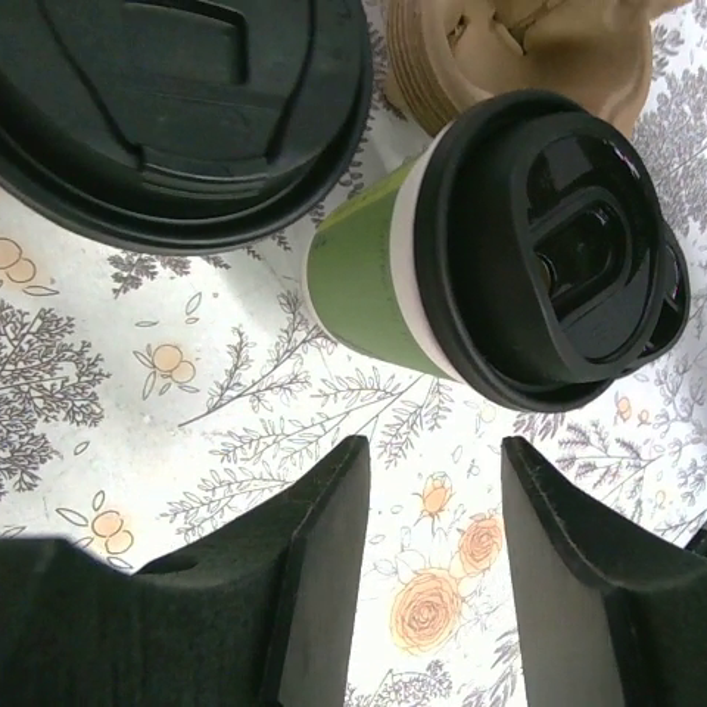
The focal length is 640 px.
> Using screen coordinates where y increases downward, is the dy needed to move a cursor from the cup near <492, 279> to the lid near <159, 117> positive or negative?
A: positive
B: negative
B
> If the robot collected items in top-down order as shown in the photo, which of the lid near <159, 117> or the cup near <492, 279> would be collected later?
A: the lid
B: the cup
B
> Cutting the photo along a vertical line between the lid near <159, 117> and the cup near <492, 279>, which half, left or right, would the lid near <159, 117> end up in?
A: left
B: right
A
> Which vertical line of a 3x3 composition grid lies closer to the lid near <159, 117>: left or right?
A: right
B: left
B
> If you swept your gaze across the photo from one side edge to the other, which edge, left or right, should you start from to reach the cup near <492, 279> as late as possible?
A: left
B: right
A
